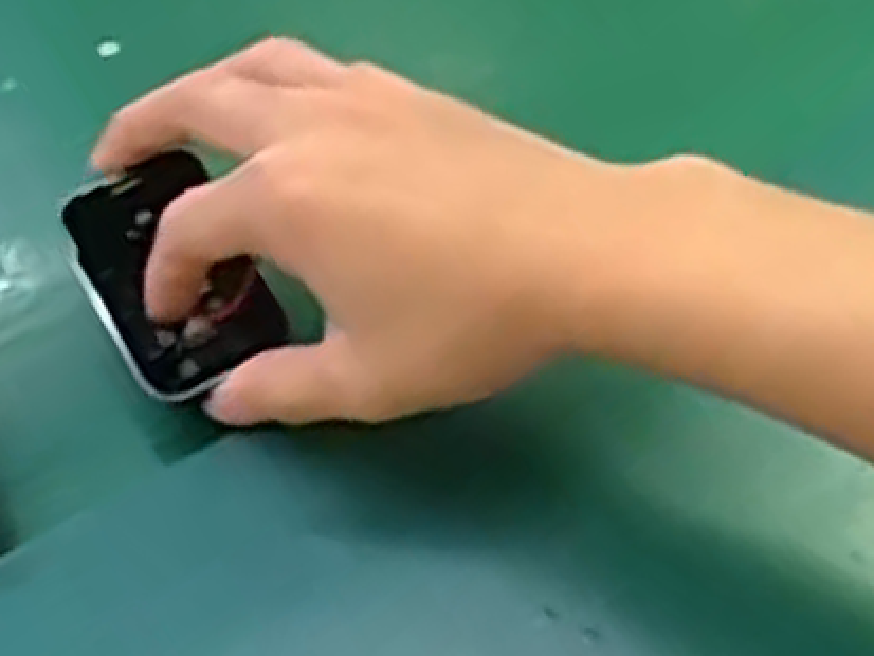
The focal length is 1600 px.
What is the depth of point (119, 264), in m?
0.438
